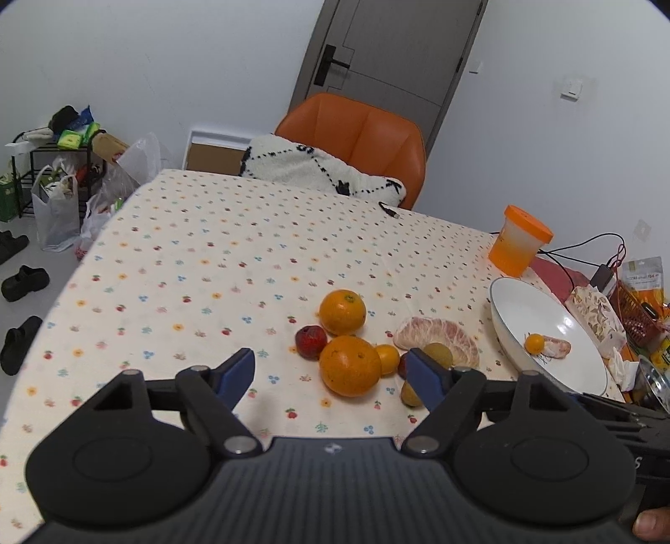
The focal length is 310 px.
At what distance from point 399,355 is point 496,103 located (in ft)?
5.010

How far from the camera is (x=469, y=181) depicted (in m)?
1.410

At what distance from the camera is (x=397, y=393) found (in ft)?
0.737

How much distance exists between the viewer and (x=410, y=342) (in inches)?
10.33

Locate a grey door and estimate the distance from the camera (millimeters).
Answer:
[390,46], 1304 millimeters

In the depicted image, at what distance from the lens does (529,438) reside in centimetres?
5.4

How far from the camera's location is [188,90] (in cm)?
124.9

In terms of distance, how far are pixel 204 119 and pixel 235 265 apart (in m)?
1.480

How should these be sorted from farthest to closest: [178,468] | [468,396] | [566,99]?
[566,99]
[468,396]
[178,468]

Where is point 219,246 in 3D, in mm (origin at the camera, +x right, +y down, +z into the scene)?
(-116, -35, 304)

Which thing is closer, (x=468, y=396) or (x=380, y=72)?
(x=468, y=396)

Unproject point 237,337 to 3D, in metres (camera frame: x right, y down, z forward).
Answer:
(-0.071, 0.043, 0.221)

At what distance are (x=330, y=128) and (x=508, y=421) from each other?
975 mm

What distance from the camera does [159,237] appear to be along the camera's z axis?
0.928ft

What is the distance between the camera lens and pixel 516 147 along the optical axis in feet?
3.653

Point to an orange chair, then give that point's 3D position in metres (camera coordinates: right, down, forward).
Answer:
(360, 138), at (0.088, -0.449, 0.919)

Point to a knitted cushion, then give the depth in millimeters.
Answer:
[310, 168], 814 millimeters

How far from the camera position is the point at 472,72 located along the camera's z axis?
134.0 centimetres

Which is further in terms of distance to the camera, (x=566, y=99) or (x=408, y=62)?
(x=408, y=62)

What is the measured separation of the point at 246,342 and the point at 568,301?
1.909 ft
